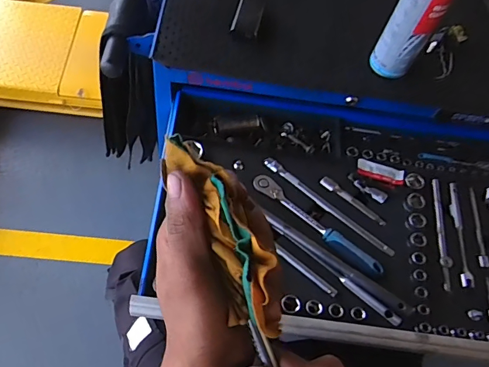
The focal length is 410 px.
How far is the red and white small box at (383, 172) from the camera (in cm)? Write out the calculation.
Edges: (357, 165), (404, 180)
Real span ≈ 8.3 cm
Span in pixels = √((404 − 357)² + (180 − 165)²) = 49 px
Depth = focal length × real span ÷ span in pixels = 410 × 8.3 ÷ 49 = 69.4 cm
